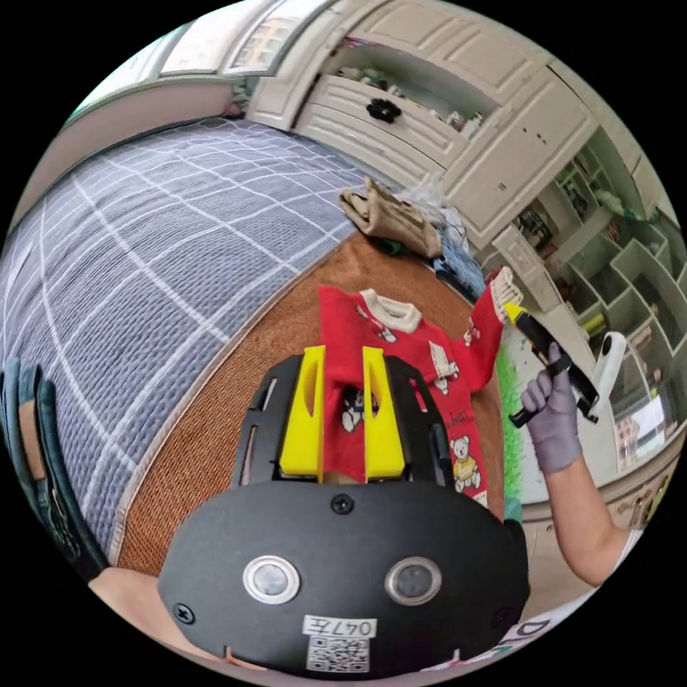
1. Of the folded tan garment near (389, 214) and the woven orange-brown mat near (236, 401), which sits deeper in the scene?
Probably the folded tan garment.
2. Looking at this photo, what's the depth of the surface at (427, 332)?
Approximately 77.1 cm.
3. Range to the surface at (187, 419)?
It's roughly 30.9 cm from the lens.
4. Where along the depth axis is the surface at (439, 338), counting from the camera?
Estimated at 78.6 cm.
